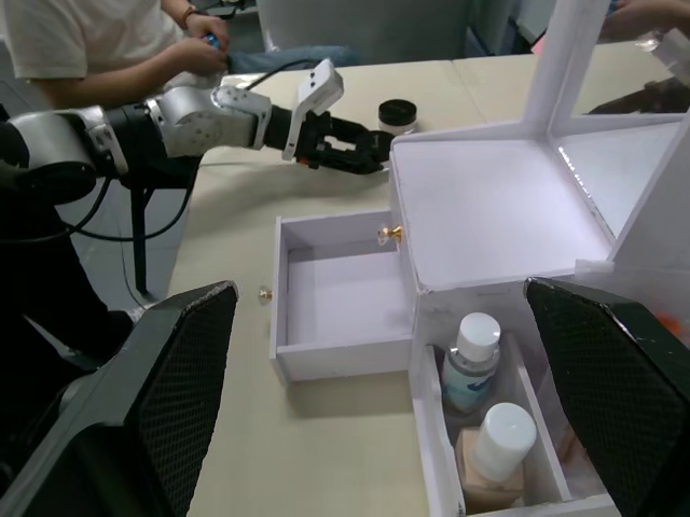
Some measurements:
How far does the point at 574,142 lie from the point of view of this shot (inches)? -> Depth: 13.8 inches.
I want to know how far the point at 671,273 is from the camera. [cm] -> It's 24.5 centimeters away.
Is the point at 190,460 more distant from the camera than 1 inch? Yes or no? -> Yes.
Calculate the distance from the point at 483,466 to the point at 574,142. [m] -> Estimated: 0.269 meters.
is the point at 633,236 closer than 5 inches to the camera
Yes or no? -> No.
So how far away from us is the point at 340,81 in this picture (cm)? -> Looks like 43.7 centimeters.
